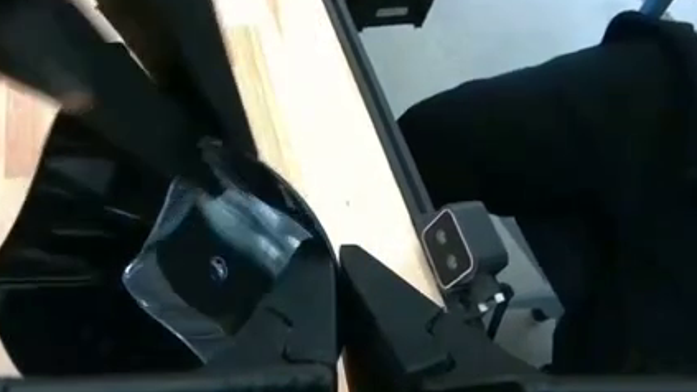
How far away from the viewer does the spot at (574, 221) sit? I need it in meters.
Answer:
Its depth is about 0.811 m.
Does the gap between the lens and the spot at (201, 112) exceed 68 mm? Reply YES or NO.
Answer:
YES
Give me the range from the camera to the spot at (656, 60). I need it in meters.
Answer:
It's roughly 0.785 m from the lens.
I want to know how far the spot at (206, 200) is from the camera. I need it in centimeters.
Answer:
Around 12.8 cm.
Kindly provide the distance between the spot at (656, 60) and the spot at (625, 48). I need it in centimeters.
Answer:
roughly 4.7 cm
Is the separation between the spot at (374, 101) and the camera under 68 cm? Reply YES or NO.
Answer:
YES
